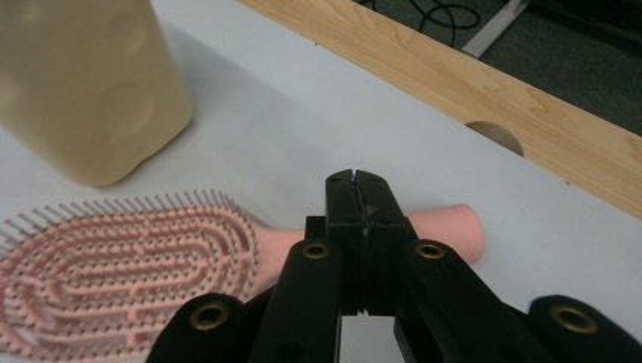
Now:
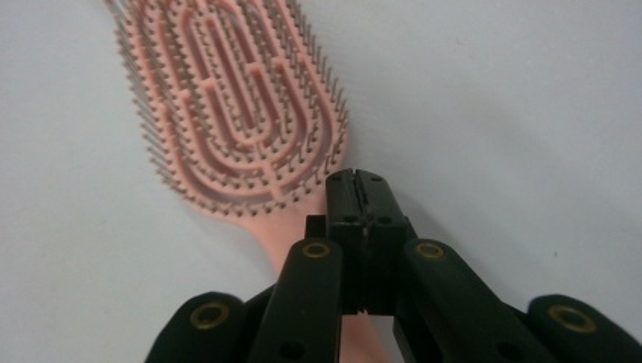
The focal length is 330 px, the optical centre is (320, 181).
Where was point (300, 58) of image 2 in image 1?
hidden
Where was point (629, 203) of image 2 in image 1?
out of view
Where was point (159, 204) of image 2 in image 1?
out of view
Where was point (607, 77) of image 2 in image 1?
hidden
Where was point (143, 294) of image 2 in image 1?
out of view
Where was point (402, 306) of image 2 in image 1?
on the gripper
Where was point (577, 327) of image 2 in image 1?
on the gripper
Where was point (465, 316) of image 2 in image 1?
on the gripper
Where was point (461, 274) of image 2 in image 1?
on the gripper
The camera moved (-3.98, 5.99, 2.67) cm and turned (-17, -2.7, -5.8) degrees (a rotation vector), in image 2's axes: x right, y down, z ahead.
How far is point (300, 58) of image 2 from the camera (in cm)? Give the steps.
Match in image 1: hidden, so can't triangulate
Depth ≈ 10.8 cm
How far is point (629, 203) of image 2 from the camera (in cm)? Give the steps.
Match in image 1: out of view, so can't triangulate
Depth ≈ 13.1 cm
